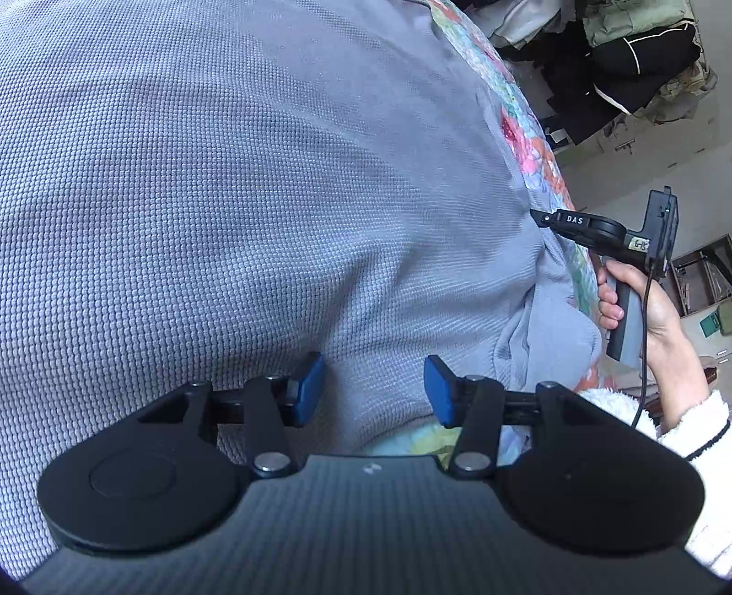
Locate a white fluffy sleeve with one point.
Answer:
(686, 430)

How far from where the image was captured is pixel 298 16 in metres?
0.216

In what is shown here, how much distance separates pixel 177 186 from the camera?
12.6 centimetres

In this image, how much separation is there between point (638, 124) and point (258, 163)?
9.098 ft

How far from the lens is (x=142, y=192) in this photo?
0.114 meters

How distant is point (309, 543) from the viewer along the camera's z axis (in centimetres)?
4.0

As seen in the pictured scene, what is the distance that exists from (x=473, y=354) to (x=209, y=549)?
0.206m

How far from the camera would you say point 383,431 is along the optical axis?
16.1 cm

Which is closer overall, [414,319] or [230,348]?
[230,348]

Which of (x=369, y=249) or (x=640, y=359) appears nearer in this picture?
(x=369, y=249)

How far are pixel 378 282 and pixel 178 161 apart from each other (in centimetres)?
11.9

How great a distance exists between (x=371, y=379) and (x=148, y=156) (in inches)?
5.89

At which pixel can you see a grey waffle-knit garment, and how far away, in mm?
(237, 192), 146 mm

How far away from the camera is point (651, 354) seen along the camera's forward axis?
0.852 feet

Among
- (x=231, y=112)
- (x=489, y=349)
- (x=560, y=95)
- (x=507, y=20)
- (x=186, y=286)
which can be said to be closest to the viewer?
(x=186, y=286)

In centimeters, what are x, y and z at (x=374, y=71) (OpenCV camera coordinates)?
(0.3, -18.3, 25.5)

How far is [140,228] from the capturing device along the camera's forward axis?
4.35 inches

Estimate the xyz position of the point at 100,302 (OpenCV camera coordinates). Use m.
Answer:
(-0.094, 0.007, 0.092)

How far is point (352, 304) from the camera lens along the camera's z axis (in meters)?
0.171
